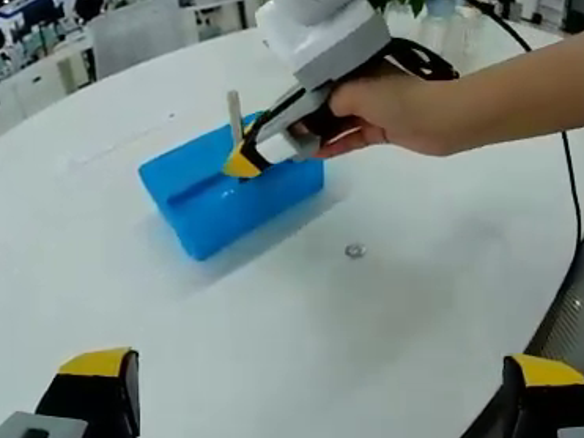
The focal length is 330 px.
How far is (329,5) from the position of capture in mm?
161

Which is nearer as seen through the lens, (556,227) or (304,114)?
(304,114)

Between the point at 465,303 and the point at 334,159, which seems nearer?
the point at 465,303

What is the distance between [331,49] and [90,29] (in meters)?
1.60

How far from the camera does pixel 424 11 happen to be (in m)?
0.63

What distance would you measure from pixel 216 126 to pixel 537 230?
45.3 cm

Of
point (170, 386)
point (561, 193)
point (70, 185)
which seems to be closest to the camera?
point (170, 386)

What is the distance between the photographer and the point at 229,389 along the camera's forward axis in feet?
0.68

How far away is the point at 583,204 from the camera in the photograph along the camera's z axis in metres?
0.28

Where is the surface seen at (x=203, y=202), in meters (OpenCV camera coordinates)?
(-0.095, -0.017, 0.350)

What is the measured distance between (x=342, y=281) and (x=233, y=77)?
0.55 metres

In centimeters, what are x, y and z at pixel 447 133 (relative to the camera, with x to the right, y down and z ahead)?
(9.6, -5.3, 18.5)

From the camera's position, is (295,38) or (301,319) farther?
(301,319)

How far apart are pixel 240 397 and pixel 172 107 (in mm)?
531

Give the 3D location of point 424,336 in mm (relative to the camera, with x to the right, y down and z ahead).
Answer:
(93, 86, 217)

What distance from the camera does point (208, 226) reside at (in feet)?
0.90

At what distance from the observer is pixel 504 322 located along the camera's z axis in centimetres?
20.9

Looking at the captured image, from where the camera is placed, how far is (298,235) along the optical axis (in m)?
0.31

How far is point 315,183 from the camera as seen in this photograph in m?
0.34

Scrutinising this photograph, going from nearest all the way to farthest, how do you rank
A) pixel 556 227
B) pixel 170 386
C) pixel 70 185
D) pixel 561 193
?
pixel 170 386 → pixel 556 227 → pixel 561 193 → pixel 70 185

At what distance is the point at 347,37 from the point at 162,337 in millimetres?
253

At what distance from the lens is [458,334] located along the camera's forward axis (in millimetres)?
211

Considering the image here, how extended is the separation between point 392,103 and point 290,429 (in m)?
0.22
